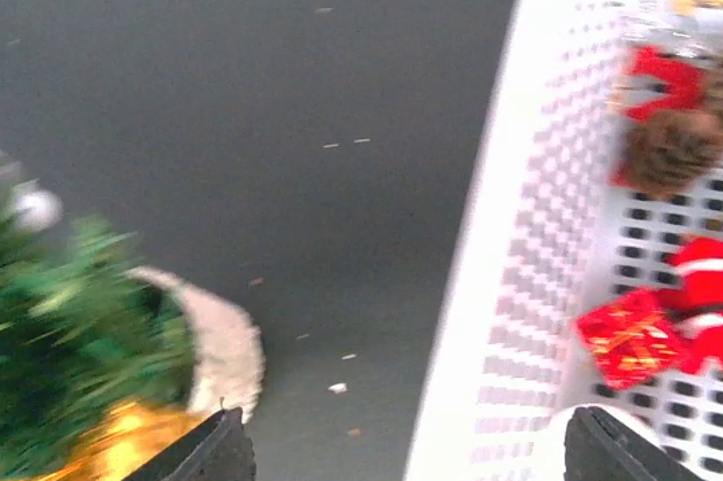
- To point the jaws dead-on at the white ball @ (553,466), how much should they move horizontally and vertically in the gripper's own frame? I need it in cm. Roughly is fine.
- Right: 7 cm, down: 11 cm.
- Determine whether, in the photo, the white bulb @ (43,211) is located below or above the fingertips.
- Above.
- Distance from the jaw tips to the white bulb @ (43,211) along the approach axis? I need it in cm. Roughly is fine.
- 30 cm.
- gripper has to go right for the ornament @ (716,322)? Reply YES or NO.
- YES.
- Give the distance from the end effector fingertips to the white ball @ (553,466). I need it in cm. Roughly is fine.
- 16 cm.
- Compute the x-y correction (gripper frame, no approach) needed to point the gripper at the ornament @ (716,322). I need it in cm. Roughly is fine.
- Right: 13 cm, down: 4 cm.
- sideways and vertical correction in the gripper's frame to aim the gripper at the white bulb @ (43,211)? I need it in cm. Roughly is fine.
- Left: 28 cm, down: 7 cm.
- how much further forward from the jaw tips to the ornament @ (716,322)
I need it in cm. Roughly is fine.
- 11 cm.
